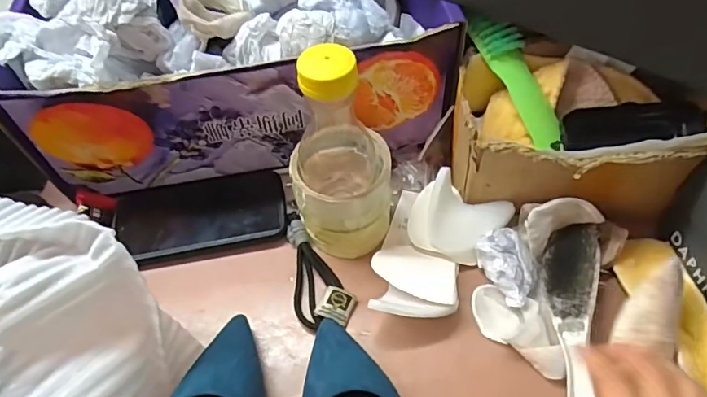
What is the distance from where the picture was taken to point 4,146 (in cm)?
48.6

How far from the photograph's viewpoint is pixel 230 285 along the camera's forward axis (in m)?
0.45

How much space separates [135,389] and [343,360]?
0.480 ft

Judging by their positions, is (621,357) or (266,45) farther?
(266,45)

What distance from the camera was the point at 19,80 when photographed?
0.43m

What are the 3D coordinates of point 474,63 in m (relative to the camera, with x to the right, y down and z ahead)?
(0.110, -0.124, 0.451)

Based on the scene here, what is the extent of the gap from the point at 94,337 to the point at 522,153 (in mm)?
339

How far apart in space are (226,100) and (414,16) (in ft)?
0.75

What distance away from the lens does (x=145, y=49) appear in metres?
0.44

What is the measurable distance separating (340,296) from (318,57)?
20.3cm

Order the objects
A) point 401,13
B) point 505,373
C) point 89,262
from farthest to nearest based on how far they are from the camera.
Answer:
point 401,13, point 505,373, point 89,262

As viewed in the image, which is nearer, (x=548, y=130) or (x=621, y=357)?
(x=621, y=357)

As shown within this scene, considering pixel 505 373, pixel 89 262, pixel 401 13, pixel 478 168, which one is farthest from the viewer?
pixel 401 13

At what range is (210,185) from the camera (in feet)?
1.83

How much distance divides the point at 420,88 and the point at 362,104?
57mm

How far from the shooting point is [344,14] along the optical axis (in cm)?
44.7

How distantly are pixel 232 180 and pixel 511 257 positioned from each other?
1.058 feet

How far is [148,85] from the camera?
0.40m

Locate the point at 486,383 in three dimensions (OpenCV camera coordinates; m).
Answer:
(0.102, 0.141, 0.377)

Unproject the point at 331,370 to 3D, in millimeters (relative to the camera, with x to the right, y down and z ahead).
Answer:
(-16, 123, 353)

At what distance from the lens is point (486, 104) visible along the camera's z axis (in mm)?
464

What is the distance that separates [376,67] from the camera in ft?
1.42

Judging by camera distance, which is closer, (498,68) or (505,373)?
(505,373)
